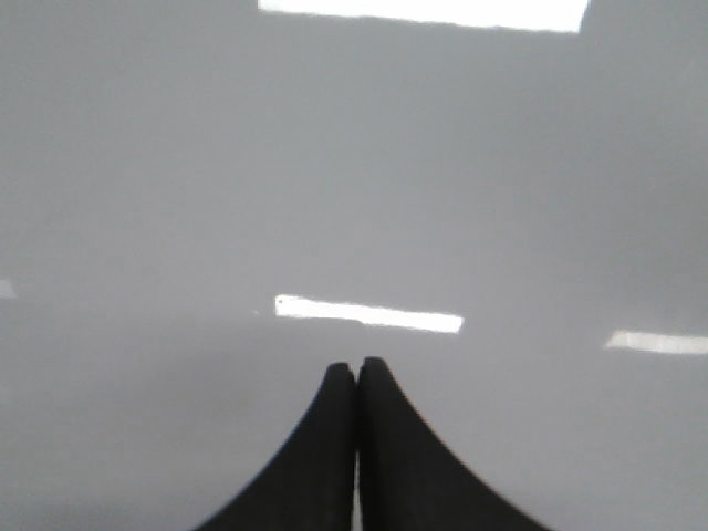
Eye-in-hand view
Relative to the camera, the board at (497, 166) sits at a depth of 20.6 cm.
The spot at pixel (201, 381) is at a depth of 19.7 cm.
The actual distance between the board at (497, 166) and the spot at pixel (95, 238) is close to 15.3 cm.
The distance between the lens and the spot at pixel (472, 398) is 19.8 cm.
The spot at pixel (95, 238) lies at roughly 20.3 cm from the camera.
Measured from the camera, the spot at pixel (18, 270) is 20.0 cm away.
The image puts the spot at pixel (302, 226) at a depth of 20.4 cm.
